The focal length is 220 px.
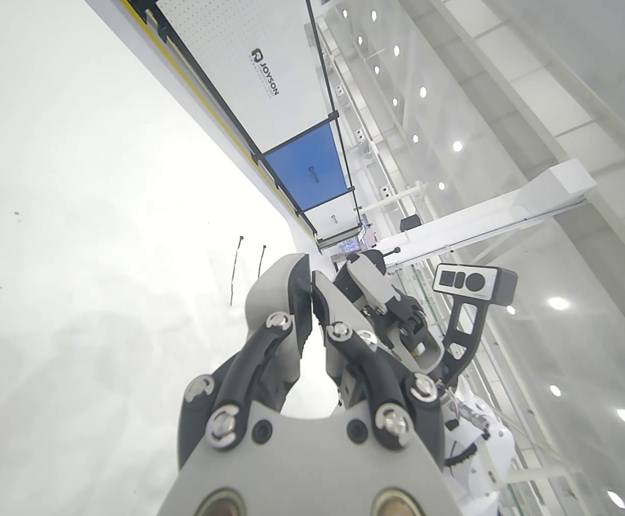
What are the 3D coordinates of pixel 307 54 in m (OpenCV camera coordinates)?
(-0.032, -1.271, 1.393)

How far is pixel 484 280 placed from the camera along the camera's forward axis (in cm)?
20.8

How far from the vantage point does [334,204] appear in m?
2.72

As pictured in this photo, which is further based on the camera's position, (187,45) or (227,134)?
(227,134)

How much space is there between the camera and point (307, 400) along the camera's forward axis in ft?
1.38

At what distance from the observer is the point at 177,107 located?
1.116ft

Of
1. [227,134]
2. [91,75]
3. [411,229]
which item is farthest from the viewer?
[411,229]

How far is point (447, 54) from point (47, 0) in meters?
4.88

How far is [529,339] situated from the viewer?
359.5 centimetres

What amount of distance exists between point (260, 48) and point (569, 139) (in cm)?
321.8

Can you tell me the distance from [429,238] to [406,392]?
11.151 feet

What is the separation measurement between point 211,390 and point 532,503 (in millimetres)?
6427

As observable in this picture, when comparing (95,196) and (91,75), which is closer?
(95,196)

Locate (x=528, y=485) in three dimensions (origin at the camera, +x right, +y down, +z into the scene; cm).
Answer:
(350.9, 369.6, 374.0)

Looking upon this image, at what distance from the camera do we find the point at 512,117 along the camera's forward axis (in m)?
2.92

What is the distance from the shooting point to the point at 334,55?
192.37 inches

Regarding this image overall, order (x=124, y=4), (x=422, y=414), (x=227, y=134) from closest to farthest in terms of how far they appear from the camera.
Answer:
(x=422, y=414) < (x=124, y=4) < (x=227, y=134)

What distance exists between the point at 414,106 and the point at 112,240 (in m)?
5.29

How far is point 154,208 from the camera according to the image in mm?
238

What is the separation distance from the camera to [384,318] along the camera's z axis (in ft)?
0.60

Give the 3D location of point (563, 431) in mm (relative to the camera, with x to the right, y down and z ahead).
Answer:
(3703, 2555, 3415)

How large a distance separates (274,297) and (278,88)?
1829 mm

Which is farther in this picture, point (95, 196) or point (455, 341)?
point (455, 341)
